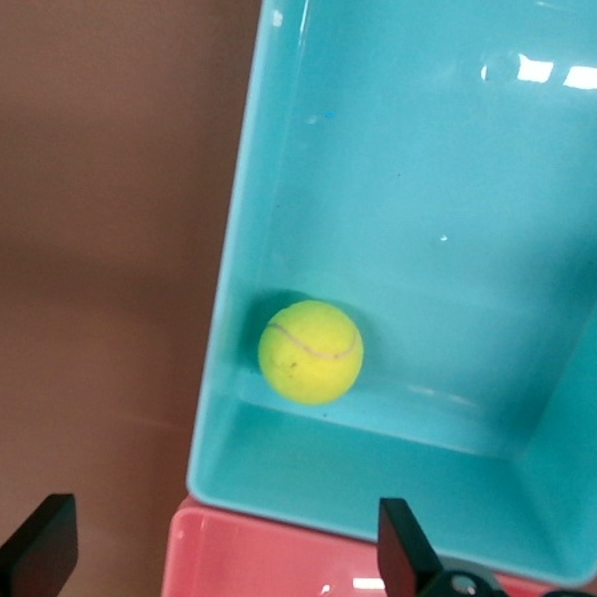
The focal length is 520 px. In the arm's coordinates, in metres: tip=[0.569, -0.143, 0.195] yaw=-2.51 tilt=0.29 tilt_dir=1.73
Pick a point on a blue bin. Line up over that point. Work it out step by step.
Blue bin: at (233, 267)
Where the gripper would land: (280, 325)
Gap right in the picture: about -0.019 m
Gap up in the picture: about 0.047 m
Picture right, in the arm's axes = (cos(yaw), sin(yaw)) = (cos(-2.51), sin(-2.51)) = (-0.807, -0.590)
Picture up, in the arm's axes = (-sin(yaw), cos(yaw)) = (0.590, -0.807)
Move = gap right * picture right + gap up * picture up = -0.019 * (-0.807, -0.590) + 0.047 * (0.590, -0.807) = (0.043, -0.027) m
Goal = tip + move = (0.569, -0.143) + (0.043, -0.027) = (0.612, -0.170) m
Distance to move = sqrt(0.043^2 + (-0.027)^2) = 0.051 m
Lined up already (within 0.02 m)? 0.051 >= 0.02, so no
